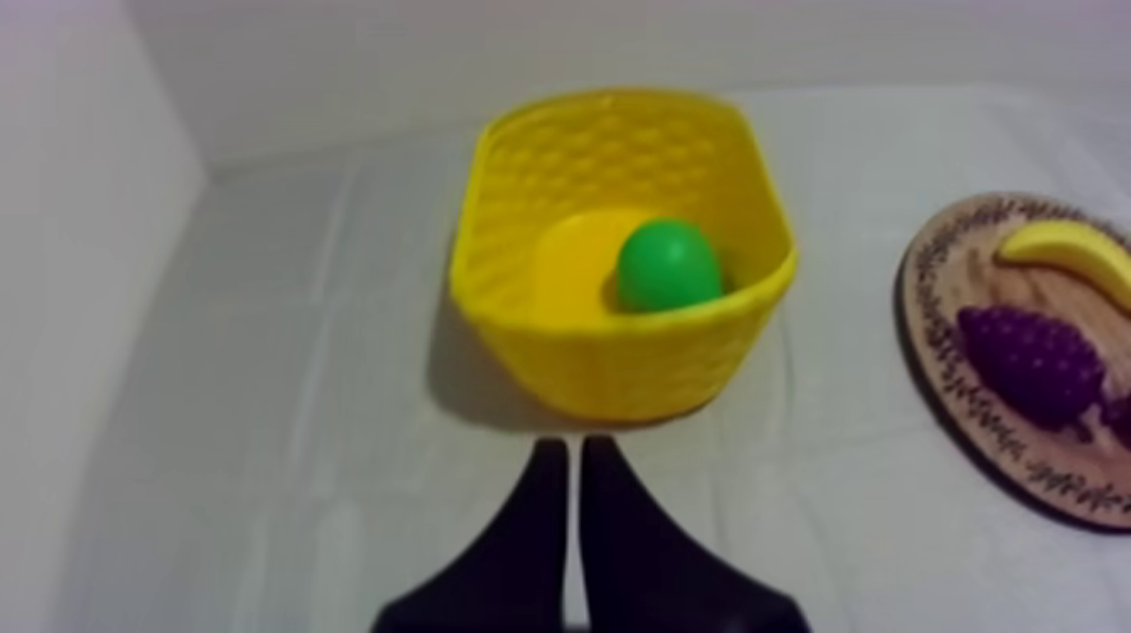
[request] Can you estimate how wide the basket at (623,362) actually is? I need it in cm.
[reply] 19.2 cm
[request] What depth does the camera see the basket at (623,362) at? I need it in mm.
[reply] 338 mm
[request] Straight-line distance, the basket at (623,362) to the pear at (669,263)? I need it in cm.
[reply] 10.0 cm
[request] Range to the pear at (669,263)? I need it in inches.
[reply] 16.2 in
